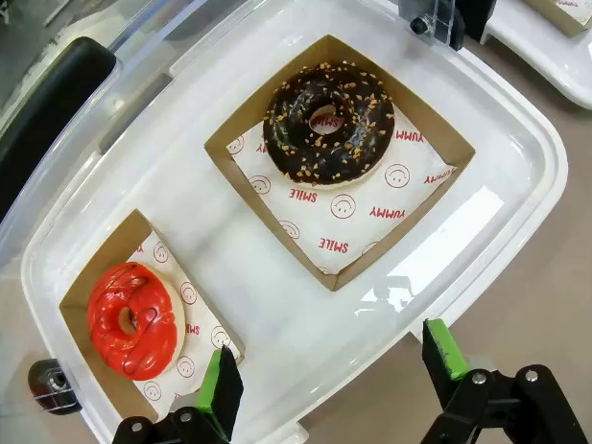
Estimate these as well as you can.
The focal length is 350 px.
lens-to-spot at (241, 319) distance: 0.243 metres
distance from camera to the red-glazed donut at (131, 320): 0.248 metres
the spot at (73, 245) depth (from camera): 0.293 metres
measured depth of the spot at (305, 223): 0.236 metres
viewer distance to the spot at (173, 235): 0.265 metres
